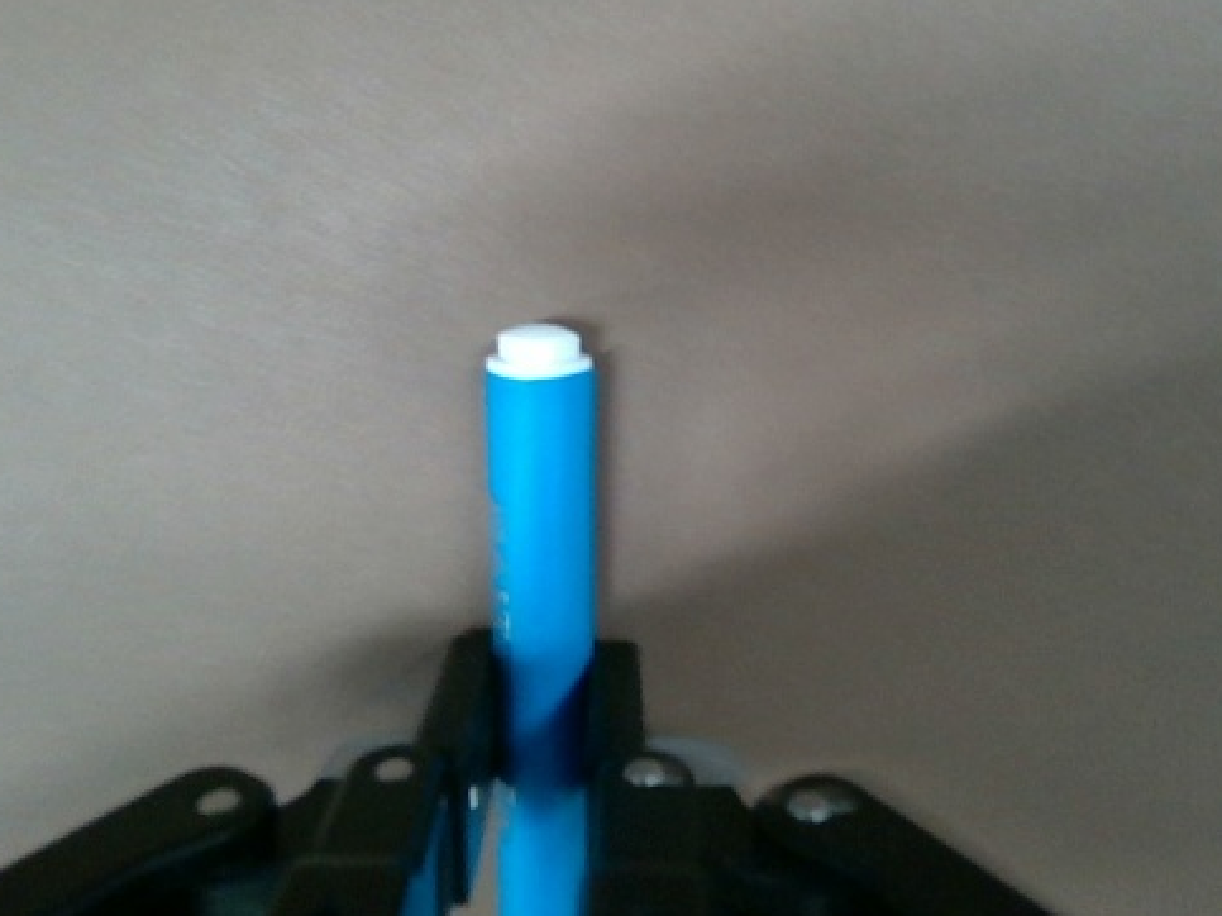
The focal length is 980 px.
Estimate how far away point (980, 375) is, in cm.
14.8
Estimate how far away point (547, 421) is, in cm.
14.1
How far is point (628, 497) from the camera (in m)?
0.154
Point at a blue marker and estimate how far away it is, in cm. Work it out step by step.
Pixel: (540, 373)
Opposite edges: (494, 636), (593, 636)
Size in the image = 593 − 494 = 99 px
Real size ≈ 1.5 cm
Distance = focal length × real size ÷ size in the image = 980 × 1.5 ÷ 99 = 14.8 cm
